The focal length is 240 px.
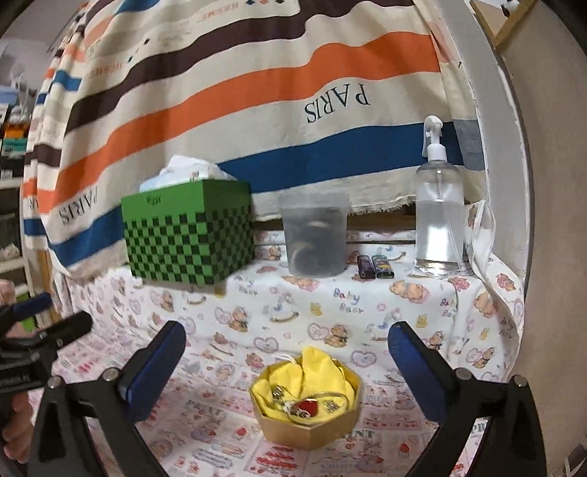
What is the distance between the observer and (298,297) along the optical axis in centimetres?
28.1

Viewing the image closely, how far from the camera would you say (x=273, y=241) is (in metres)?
0.397

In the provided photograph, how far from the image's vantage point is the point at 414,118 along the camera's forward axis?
0.287 m

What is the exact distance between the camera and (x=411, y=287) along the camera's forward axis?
0.246m

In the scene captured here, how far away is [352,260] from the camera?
1.171ft

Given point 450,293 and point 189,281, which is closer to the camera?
point 450,293

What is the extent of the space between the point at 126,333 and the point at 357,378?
1.502 ft

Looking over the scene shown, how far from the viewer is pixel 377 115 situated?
0.287m

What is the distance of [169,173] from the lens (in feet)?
1.063

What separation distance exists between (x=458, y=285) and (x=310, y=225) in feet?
0.637

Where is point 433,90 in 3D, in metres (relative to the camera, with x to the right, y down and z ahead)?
(0.187, -0.200, 0.234)

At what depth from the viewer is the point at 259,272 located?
32.4 cm

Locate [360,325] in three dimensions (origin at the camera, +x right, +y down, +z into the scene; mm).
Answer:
(79, 100, 259)

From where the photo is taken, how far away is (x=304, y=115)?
13.70 inches

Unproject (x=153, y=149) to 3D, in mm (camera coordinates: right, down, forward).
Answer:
(-259, -170, 371)

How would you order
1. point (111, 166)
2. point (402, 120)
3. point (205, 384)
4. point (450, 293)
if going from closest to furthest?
point (450, 293), point (205, 384), point (402, 120), point (111, 166)

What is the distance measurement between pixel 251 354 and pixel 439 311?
0.858ft

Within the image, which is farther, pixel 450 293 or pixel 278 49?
pixel 278 49

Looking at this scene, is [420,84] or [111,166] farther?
[111,166]

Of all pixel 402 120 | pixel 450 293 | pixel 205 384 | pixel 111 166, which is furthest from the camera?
pixel 111 166

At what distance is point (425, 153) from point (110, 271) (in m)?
0.598

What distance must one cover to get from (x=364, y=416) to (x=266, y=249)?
295mm

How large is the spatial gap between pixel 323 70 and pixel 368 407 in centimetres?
45.4
